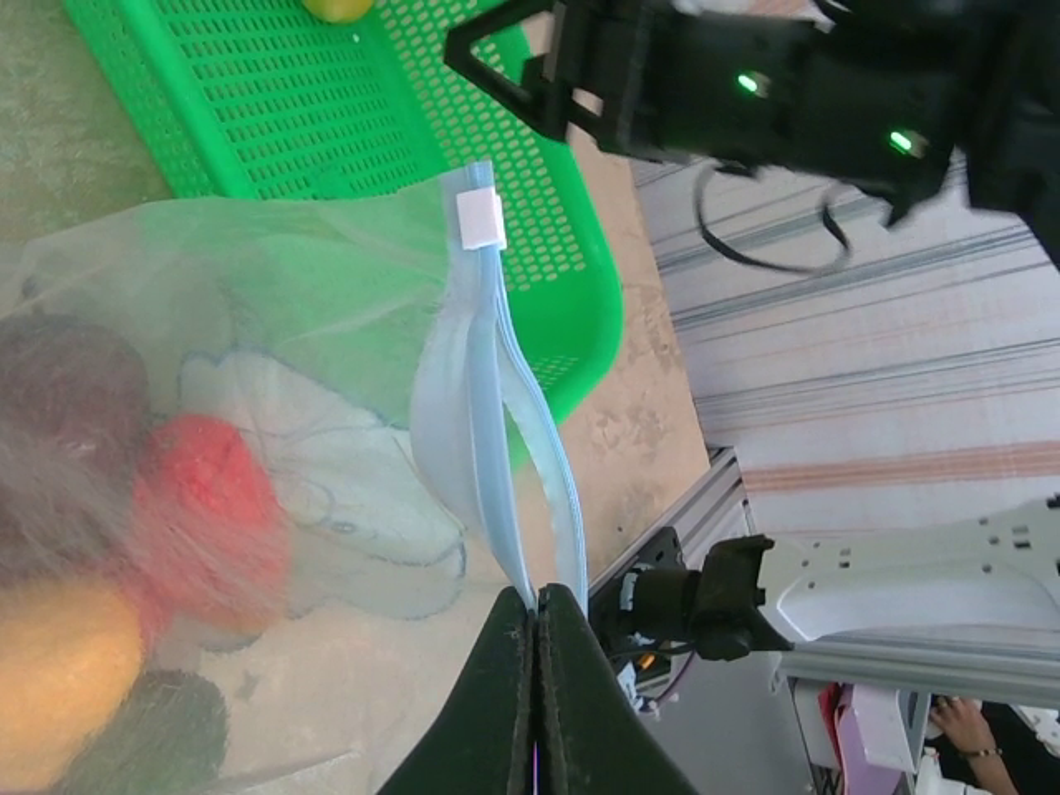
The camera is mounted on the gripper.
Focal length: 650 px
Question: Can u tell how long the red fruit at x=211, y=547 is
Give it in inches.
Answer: around 3.6 in

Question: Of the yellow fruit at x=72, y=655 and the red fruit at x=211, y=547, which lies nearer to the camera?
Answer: the yellow fruit

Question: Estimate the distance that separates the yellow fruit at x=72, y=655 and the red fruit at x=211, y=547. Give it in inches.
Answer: around 2.5 in

